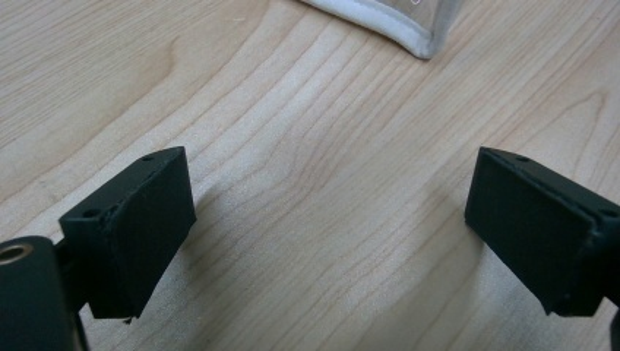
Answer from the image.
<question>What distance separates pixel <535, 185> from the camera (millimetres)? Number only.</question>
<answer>64</answer>
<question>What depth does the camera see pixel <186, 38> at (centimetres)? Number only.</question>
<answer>12.4</answer>
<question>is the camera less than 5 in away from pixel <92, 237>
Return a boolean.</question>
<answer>True</answer>
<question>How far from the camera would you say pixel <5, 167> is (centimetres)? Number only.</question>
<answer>10.3</answer>
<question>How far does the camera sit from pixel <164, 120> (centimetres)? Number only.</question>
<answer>11.0</answer>
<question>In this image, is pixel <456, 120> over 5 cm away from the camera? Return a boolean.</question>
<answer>True</answer>
